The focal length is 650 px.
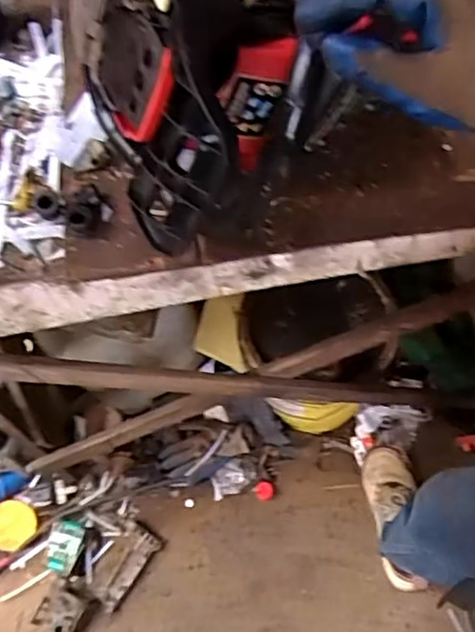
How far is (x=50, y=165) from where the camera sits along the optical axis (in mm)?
680

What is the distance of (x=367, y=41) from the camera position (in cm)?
37.2

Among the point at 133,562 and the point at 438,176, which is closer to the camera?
the point at 438,176

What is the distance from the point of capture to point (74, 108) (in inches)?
27.39

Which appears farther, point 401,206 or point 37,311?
point 37,311

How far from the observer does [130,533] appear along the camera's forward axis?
4.241 ft

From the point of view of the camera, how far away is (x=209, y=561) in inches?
49.82

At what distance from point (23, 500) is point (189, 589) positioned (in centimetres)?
38.5

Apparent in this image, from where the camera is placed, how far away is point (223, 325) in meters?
1.27

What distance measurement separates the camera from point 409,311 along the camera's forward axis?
864mm

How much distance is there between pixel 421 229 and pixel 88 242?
320mm

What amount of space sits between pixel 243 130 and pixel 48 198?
21.6 centimetres

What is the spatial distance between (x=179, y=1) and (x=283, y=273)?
1.044 ft

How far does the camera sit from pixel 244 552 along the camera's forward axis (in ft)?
4.16

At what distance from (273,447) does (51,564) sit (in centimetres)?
50.2

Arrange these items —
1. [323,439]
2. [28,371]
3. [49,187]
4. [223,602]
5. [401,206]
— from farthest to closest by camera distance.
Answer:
[323,439] > [223,602] > [28,371] > [49,187] > [401,206]

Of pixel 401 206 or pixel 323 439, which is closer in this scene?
pixel 401 206

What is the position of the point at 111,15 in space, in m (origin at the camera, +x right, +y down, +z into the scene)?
(-0.098, -0.235, 0.528)

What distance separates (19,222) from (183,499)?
0.83m

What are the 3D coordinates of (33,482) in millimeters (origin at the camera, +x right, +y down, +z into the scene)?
(-420, 346, 1326)

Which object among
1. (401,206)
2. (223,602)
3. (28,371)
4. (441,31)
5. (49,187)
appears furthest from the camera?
(223,602)

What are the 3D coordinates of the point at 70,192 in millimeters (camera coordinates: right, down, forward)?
(-165, -121, 657)

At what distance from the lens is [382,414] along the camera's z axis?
1.34 m
